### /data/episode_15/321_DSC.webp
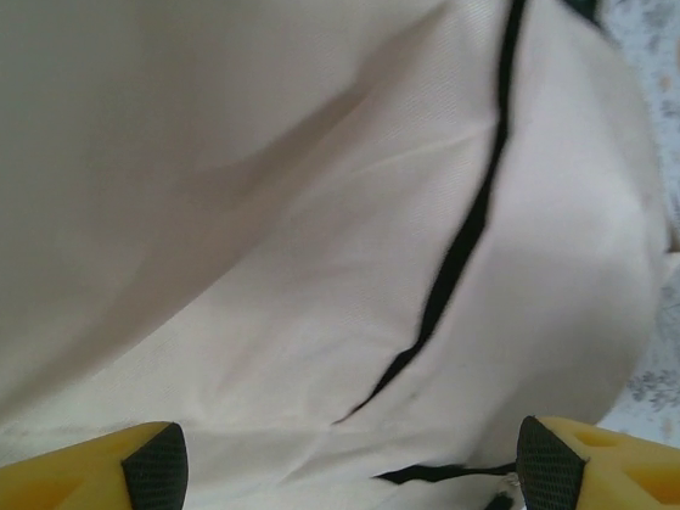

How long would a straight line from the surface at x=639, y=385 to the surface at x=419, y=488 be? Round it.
11 inches
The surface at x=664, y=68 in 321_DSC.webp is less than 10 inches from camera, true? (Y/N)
N
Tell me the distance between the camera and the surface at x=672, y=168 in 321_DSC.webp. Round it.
16 inches
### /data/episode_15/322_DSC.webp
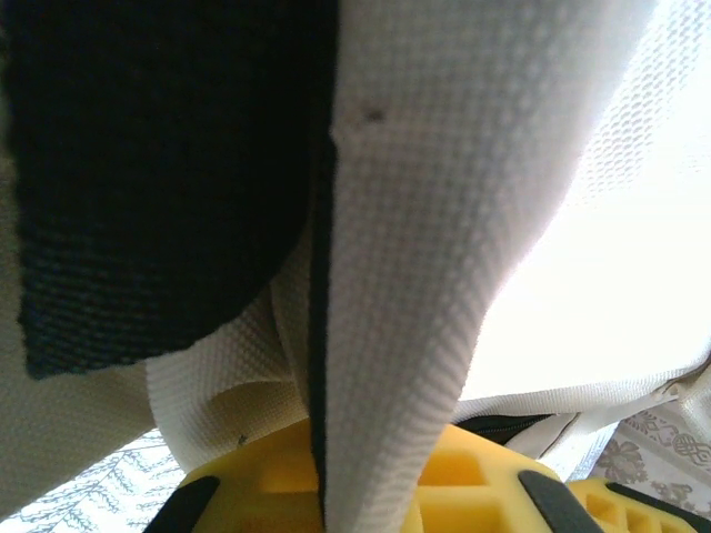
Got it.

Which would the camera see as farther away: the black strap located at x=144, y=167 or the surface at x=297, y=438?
The surface at x=297, y=438
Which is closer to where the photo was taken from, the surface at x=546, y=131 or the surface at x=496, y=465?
The surface at x=546, y=131
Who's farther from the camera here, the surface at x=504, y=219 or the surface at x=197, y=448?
The surface at x=197, y=448
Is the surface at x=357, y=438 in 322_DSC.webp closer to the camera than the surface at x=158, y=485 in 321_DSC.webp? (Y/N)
Y
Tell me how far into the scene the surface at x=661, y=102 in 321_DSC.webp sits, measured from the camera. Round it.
16 inches
